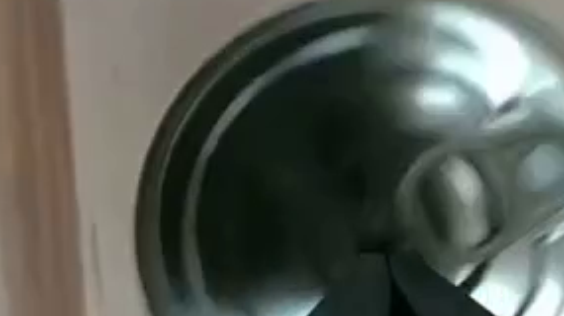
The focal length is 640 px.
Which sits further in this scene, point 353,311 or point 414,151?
point 414,151

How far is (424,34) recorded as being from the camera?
0.132 meters

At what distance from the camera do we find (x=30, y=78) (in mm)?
139

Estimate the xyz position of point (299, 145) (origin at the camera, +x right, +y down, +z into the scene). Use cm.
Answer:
(0.4, -0.3, 13.6)

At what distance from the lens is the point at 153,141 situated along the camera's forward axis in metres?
0.140

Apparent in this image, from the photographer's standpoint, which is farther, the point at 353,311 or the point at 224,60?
the point at 224,60

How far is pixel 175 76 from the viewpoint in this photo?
5.42 inches

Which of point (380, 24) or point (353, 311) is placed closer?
point (353, 311)

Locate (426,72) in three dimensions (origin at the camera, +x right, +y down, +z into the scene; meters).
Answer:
(0.030, -0.018, 0.133)

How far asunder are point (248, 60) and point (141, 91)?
0.024 meters

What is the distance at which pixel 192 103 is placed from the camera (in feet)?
0.450

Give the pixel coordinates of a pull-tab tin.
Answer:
(386, 216)

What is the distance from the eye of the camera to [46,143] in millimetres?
141

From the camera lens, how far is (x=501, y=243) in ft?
0.452

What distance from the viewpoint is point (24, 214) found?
14.4cm

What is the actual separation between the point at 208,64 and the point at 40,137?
39mm

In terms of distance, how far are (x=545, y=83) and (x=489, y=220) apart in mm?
32

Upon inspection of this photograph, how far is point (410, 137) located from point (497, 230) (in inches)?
1.13
